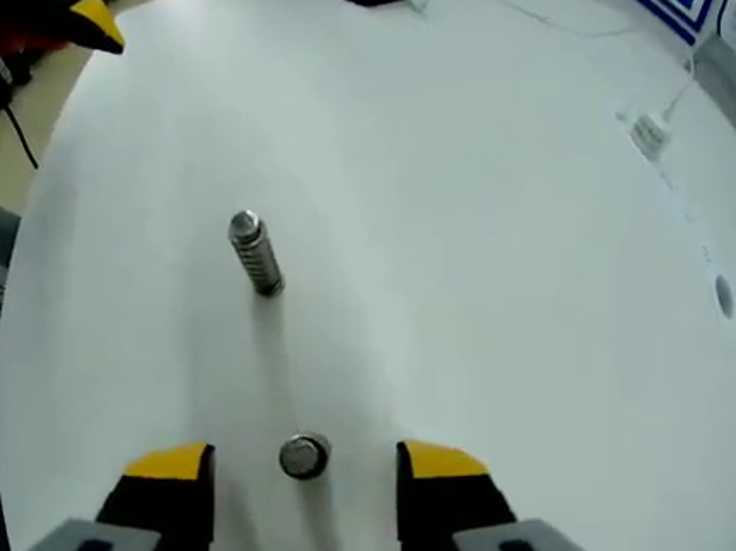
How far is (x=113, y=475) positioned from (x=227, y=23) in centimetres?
45.5

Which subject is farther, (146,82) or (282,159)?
(146,82)

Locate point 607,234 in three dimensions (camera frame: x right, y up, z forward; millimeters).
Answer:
(177, 29, 220)

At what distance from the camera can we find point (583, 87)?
31.0 centimetres

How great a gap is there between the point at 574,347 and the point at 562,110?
0.753ft

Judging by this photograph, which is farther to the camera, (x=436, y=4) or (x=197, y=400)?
(x=436, y=4)

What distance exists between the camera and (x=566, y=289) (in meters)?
0.197

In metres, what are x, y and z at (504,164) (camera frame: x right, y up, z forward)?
(0.100, 0.078, 0.237)

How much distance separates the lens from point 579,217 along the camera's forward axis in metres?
0.223

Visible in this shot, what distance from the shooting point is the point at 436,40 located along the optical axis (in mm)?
316

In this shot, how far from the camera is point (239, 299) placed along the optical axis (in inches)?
7.07

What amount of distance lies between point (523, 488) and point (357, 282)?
5.58 inches

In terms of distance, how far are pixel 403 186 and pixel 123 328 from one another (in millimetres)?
188

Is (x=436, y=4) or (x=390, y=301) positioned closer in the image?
(x=390, y=301)

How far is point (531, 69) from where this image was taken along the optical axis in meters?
0.310

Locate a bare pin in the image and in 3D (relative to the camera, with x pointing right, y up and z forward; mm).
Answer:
[301, 456], at (-19, -56, 99)

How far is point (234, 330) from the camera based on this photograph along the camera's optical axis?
172 mm

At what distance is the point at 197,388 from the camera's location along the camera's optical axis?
0.157 m
